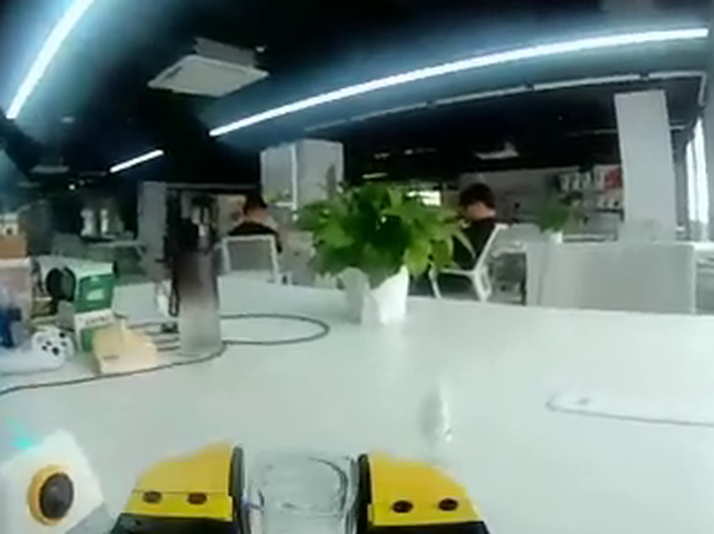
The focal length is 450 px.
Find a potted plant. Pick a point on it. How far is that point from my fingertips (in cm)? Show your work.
Where the fingertips would meet: at (351, 424), depth ≈ 12.8 cm
Potted plant: at (372, 237), depth ≈ 89.4 cm
Forward = object depth − fingertip depth = 89.4 − 12.8 = 76.6 cm
Right of the fingertips ≈ 10.6 cm
Down from the fingertips ≈ -6.4 cm
Distance = √(forward² + right² + down²) = √(76.6² + 10.6² + (-6.4)²) = 77.6 cm
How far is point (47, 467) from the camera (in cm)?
14.2
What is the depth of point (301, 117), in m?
5.163
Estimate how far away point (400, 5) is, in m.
2.992
